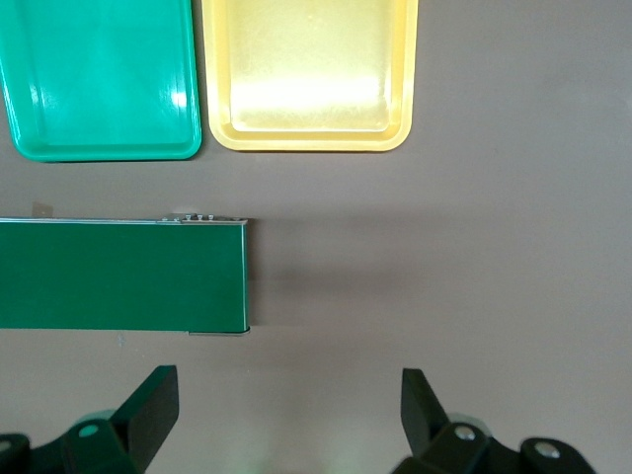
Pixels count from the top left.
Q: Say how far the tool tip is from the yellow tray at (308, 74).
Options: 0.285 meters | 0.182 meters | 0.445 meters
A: 0.445 meters
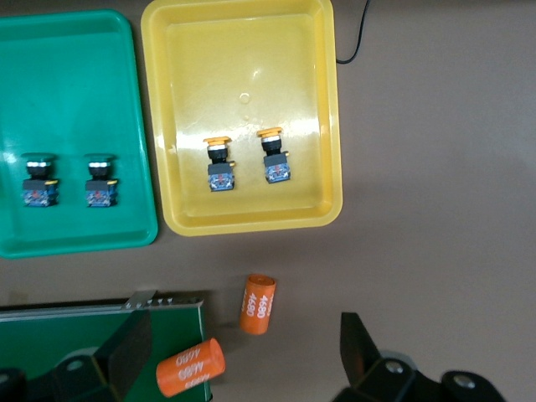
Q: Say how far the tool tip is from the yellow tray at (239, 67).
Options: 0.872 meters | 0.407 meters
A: 0.407 meters
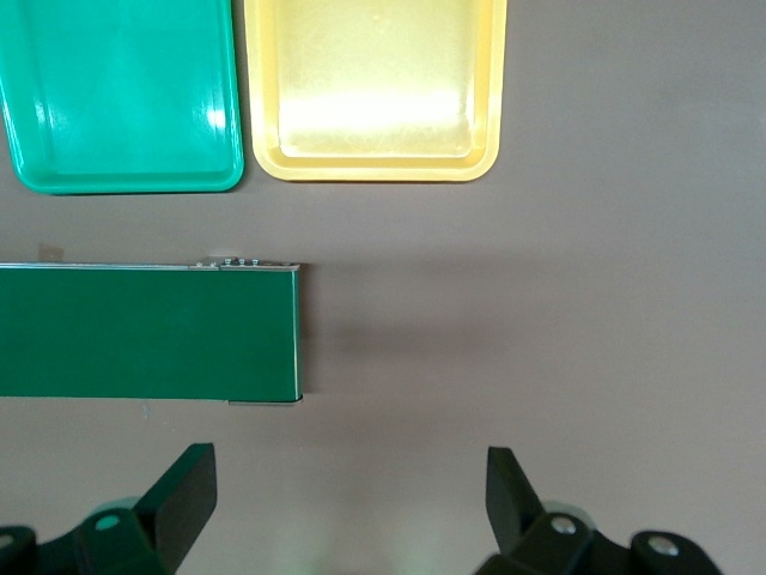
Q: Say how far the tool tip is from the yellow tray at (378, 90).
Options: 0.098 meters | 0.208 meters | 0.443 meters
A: 0.443 meters
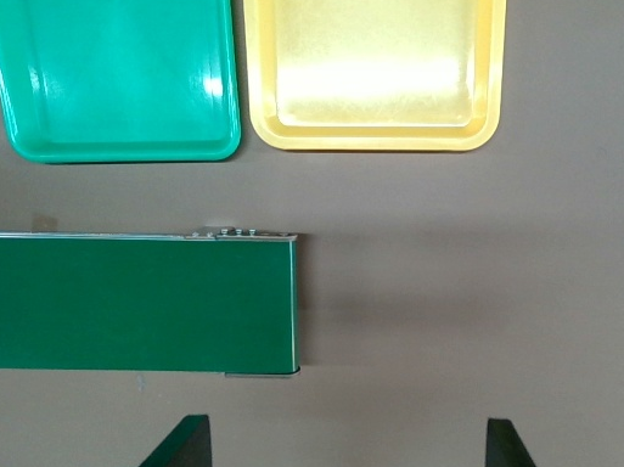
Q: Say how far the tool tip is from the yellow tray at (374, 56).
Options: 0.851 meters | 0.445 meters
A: 0.445 meters
